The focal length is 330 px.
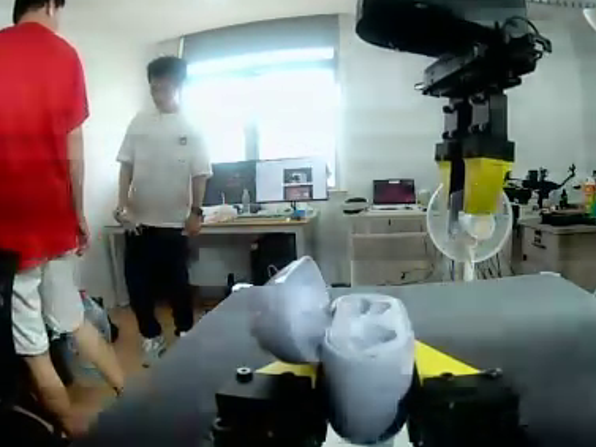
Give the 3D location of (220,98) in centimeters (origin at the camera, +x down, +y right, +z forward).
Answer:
(-119.6, -79.6, 304.5)

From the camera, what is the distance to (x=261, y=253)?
2237 millimetres

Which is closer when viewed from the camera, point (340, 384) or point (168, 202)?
point (340, 384)

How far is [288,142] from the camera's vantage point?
9.681ft

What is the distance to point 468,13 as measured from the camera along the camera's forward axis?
0.477 ft

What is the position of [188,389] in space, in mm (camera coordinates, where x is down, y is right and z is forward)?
(177, -127, 318)

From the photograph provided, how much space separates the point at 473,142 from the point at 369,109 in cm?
276.3

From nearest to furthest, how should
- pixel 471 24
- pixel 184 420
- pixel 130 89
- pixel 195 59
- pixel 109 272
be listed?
pixel 471 24 → pixel 184 420 → pixel 109 272 → pixel 130 89 → pixel 195 59

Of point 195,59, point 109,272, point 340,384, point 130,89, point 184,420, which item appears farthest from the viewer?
point 195,59

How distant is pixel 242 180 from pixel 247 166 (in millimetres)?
118

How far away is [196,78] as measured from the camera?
3.072 m

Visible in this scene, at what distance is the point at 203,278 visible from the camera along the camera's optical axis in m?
3.038

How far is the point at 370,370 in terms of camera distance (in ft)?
0.271

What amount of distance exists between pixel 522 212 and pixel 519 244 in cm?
17.9

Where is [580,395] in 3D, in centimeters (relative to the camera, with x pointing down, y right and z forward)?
(17.0, 25.3, 19.5)

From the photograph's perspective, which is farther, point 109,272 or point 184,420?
point 109,272

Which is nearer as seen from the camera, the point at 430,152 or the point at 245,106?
the point at 430,152

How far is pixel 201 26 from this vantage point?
2.721m

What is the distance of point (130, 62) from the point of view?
8.787ft

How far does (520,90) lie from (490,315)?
278.7cm

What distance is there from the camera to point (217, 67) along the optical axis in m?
3.008

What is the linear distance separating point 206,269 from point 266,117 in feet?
4.907

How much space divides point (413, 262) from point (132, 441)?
2190 millimetres
